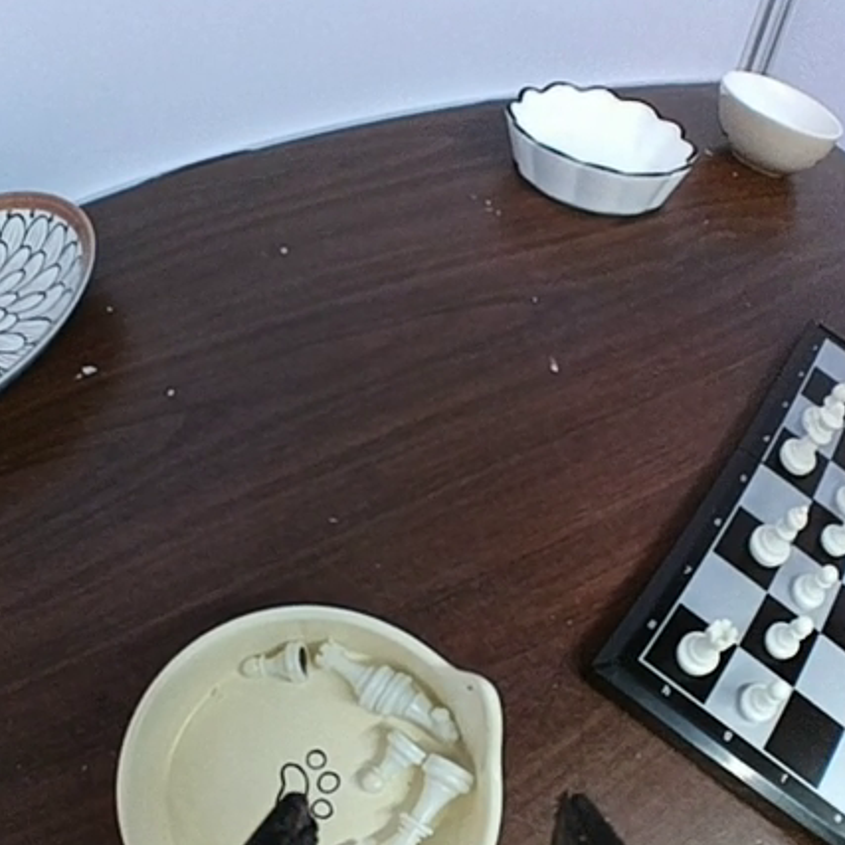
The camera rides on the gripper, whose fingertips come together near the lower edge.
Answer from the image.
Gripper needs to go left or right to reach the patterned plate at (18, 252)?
To line up with the patterned plate at (18, 252), the gripper must shift left.
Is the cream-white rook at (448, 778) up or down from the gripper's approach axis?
To aim directly at the cream-white rook at (448, 778), the end effector must shift, in its own frame, down.
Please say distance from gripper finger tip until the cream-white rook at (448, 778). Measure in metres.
Straight-line range from the fingertips to the cream-white rook at (448, 778): 0.126 m.
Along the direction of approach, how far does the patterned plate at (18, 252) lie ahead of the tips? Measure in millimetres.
The approach-axis offset between the TCP and the patterned plate at (18, 252) is 326 mm.
